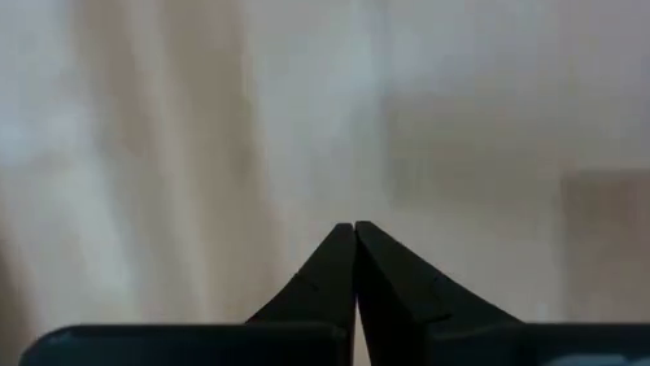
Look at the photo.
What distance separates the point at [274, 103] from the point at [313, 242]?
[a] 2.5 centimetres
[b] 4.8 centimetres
b
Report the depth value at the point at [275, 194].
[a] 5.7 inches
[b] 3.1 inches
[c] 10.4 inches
a
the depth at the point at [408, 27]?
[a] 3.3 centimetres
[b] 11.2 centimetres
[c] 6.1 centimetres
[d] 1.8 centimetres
b
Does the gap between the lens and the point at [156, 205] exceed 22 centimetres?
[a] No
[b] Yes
a
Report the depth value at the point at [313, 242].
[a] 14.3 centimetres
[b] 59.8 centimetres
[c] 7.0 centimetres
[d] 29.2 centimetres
a
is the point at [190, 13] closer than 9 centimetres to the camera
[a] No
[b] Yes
a
